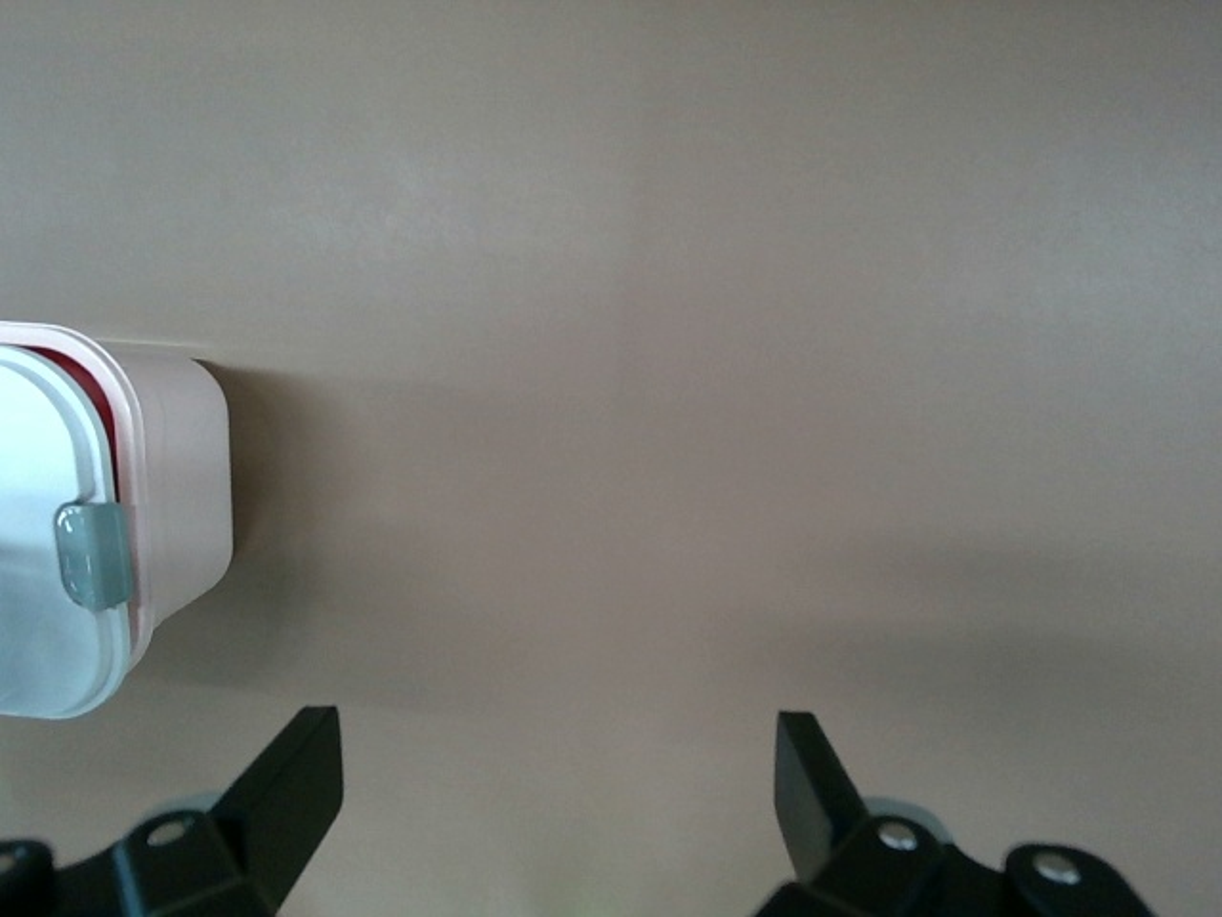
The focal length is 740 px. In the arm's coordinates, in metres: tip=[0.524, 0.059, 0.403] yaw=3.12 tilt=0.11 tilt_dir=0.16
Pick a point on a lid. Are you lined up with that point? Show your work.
Lid: at (65, 553)
Where the gripper would land: (656, 467)
Offset right in the picture: about -0.342 m
Offset up in the picture: about -0.027 m
Picture right, in the arm's axes = (cos(yaw), sin(yaw)) = (cos(3.12), sin(3.12)) = (-1.000, 0.022)
Picture up, in the arm's axes = (-sin(yaw), cos(yaw)) = (-0.022, -1.000)
Move = offset right * picture right + offset up * picture up = -0.342 * (-1.000, 0.022) + (-0.027) * (-0.022, -1.000) = (0.343, 0.019) m
Goal = tip + move = (0.524, 0.059) + (0.343, 0.019) = (0.867, 0.078) m
Length of the move = sqrt(0.343^2 + 0.019^2) = 0.344 m
Lined up (within 0.02 m)? 0.344 >= 0.02, so no
